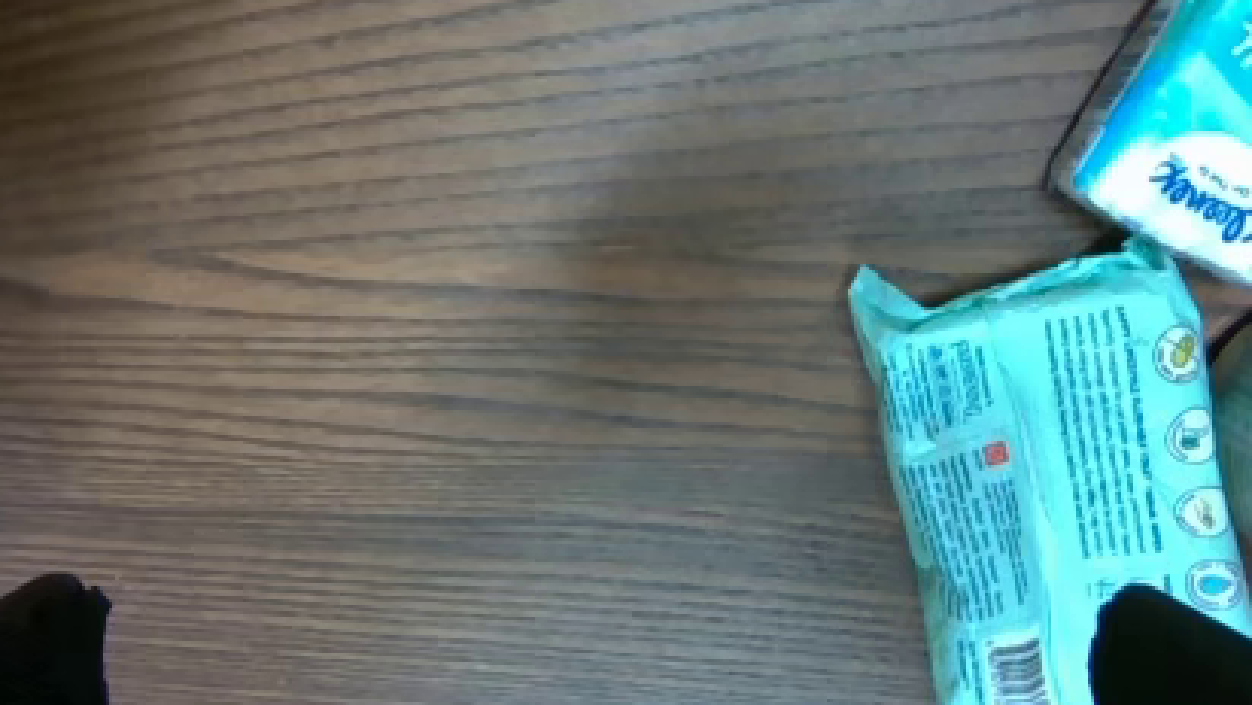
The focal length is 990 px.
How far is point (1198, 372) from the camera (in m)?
0.214
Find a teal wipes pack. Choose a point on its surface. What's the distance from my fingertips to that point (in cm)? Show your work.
Where the fingertips would meet: pixel (620, 633), depth ≈ 9.5 cm
Teal wipes pack: pixel (1040, 378), depth ≈ 21.8 cm
Forward = object depth - fingertip depth = 21.8 - 9.5 = 12.3 cm
Right of the fingertips ≈ 9.3 cm
Down from the fingertips ≈ -1.1 cm
Straight-line distance = √(forward² + right² + down²) = √(12.3² + 9.3² + (-1.1)²) = 15.5 cm
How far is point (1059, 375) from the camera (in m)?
0.217
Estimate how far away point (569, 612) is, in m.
0.270
